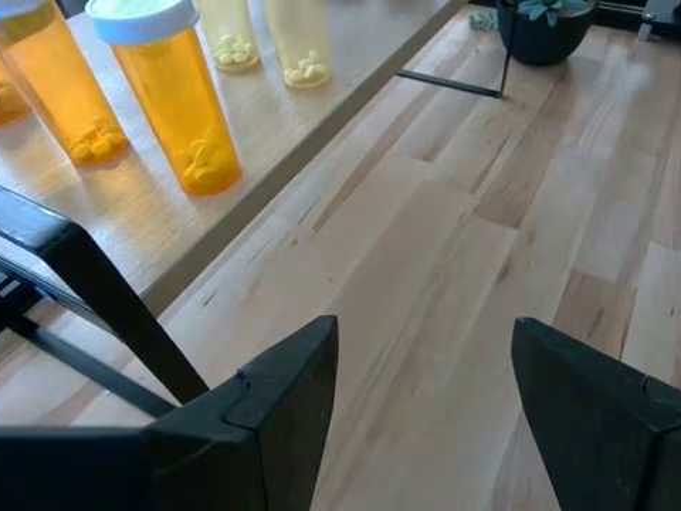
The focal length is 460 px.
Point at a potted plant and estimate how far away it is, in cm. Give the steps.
Location: (556, 26)
Edge pixels: (500, 32), (586, 32)
Apparent size = 586 − 500 = 86 px
True size ≈ 8.7 cm
Distance = focal length × true size / apparent size = 460 × 8.7 / 86 = 46.5 cm
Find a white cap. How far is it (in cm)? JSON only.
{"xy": [131, 22], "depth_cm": 13.1}
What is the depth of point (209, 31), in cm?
21.2
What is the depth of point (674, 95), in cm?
46.1
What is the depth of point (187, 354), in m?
0.290
